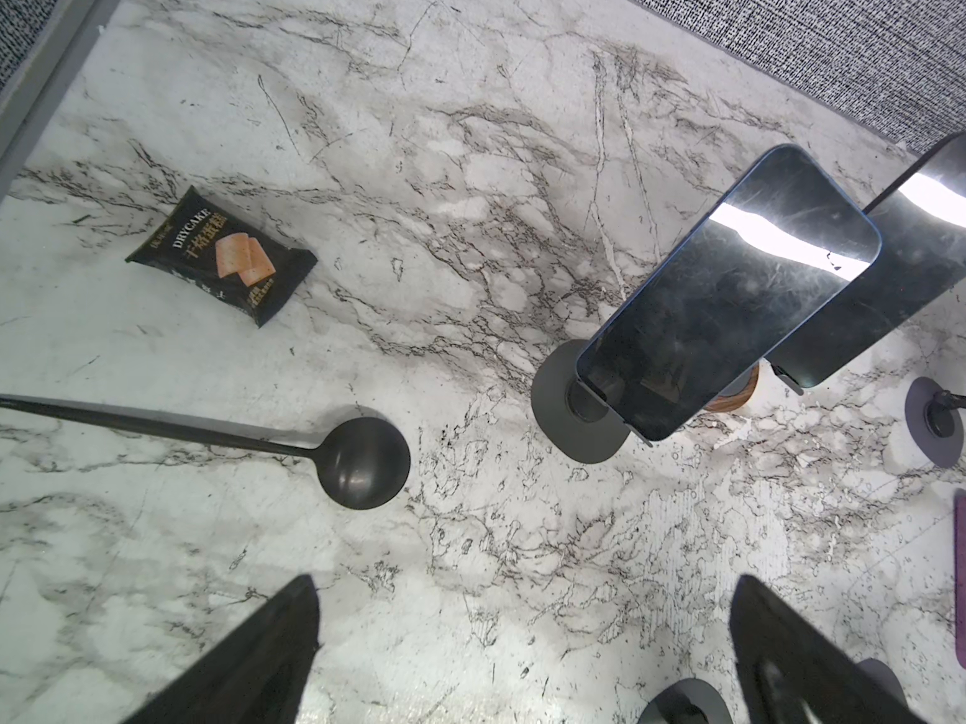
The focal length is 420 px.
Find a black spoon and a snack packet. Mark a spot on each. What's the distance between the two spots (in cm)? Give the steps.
Black spoon: at (359, 464), depth ≈ 23.1 cm
Snack packet: at (223, 263), depth ≈ 22.9 cm
Offset in the image plane ≈ 12.8 cm
Depth offset = 23.1 − 22.9 = 0.2 cm
Distance = √(offset in the image plane² + depth offset²) = √(12.8² + 0.2²) = 12.8 cm
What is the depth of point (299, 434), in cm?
24.1
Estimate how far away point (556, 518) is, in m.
0.278
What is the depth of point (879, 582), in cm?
35.3
